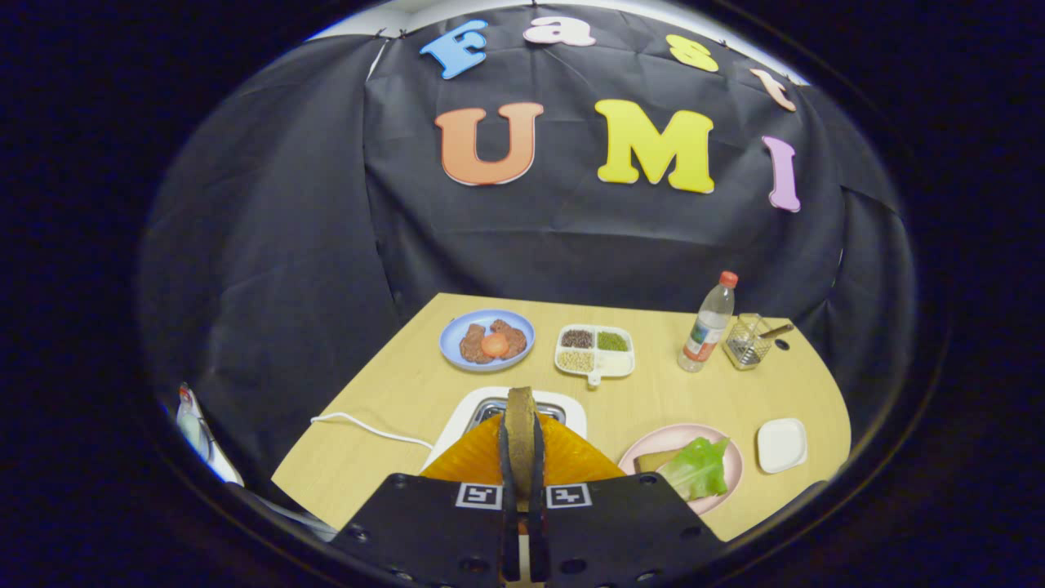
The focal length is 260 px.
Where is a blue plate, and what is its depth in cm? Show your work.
Position in the image: (480, 317)
Endpoints: (439, 340), (535, 340)
Size in the image = 535 − 439 = 96 px
Actual size ≈ 20.6 cm
Distance from the camera = focal length × actual size / size in the image = 260 × 20.6 / 96 = 55.8 cm
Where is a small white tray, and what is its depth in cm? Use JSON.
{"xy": [611, 362], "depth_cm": 47.4}
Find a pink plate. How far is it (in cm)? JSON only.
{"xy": [669, 438], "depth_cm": 29.8}
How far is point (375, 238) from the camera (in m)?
0.703
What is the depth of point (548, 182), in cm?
66.0
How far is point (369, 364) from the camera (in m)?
0.477
